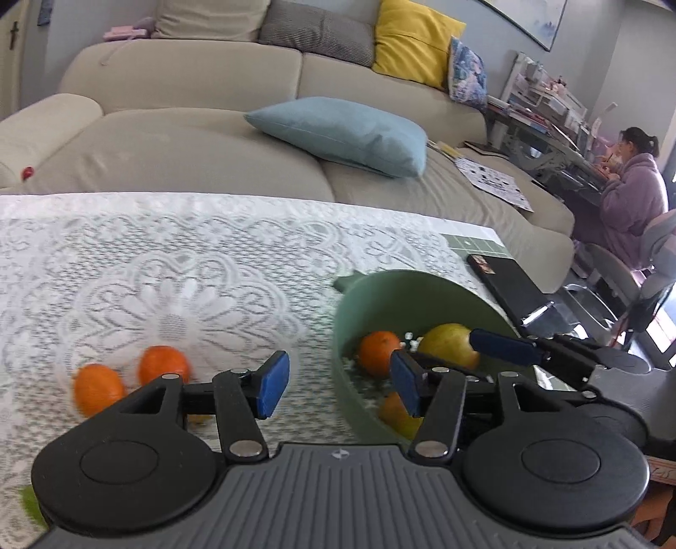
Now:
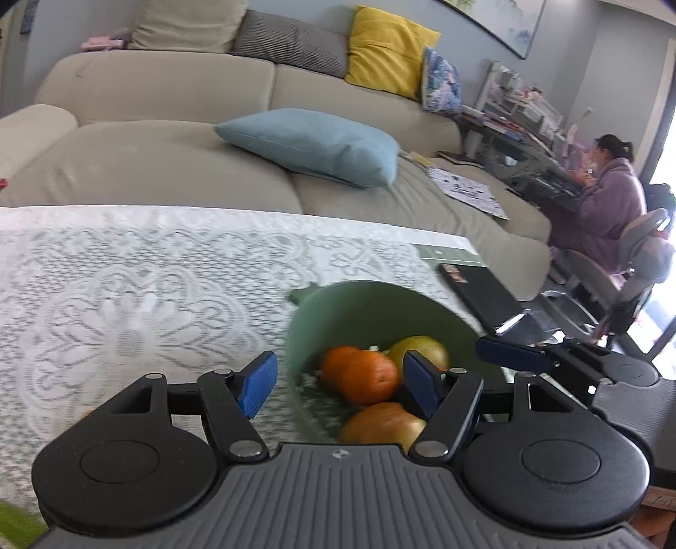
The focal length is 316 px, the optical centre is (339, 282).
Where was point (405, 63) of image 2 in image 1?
[432, 53]
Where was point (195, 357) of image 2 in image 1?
[238, 341]
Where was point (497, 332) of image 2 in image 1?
[524, 323]
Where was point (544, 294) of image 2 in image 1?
[566, 287]
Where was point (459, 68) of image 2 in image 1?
[485, 59]
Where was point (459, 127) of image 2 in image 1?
[485, 118]
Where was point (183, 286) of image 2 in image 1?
[223, 272]
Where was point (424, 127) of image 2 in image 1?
[451, 117]
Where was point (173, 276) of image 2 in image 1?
[212, 262]
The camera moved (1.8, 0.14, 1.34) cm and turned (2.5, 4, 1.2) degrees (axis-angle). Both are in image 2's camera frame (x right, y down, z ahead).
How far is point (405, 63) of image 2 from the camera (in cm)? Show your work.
Same point in image 1: (432, 53)
Lens distortion: too large to triangulate
Depth ~ 115.4 cm
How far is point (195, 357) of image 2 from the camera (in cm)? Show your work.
Same point in image 1: (238, 341)
Lens distortion: too large to triangulate
Depth ~ 26.5 cm
